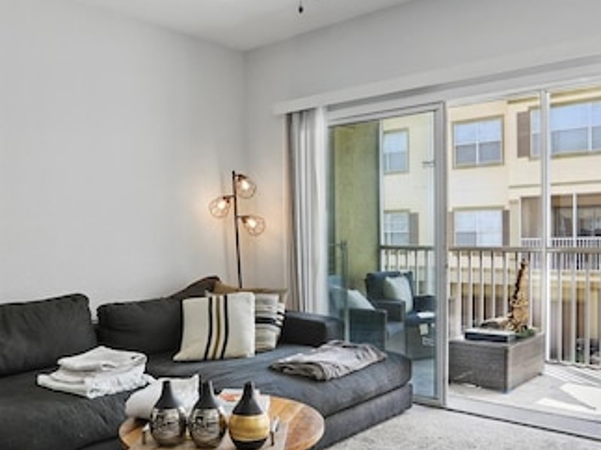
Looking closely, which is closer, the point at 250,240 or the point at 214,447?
the point at 214,447

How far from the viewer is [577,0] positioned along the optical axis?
3454mm

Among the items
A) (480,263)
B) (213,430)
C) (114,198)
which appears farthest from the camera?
(480,263)

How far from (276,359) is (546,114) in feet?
10.0

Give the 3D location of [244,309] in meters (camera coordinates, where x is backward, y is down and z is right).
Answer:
(-3.86, 0.53, -0.35)

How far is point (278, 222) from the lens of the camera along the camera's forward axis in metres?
4.90

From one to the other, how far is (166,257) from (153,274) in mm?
157

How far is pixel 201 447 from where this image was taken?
6.45ft

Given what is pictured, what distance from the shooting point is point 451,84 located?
394 centimetres

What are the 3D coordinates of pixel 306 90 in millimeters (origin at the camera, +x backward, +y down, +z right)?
(-4739, -1006, 40)

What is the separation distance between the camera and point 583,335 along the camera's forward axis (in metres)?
5.34

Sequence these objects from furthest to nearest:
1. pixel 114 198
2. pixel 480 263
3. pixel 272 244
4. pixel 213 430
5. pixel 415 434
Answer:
pixel 480 263
pixel 272 244
pixel 114 198
pixel 415 434
pixel 213 430

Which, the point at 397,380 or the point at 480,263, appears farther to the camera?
the point at 480,263

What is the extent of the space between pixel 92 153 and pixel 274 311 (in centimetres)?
155

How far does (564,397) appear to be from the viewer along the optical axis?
4368 millimetres

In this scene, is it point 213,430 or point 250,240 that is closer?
point 213,430

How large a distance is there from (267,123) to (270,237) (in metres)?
0.90

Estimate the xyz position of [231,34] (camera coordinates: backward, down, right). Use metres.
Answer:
(-4.71, -1.41, -0.51)

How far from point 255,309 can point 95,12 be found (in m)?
2.18

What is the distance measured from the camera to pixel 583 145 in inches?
226

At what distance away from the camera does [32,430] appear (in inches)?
97.0

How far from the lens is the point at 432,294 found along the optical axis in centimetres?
409

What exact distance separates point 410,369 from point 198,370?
141 centimetres
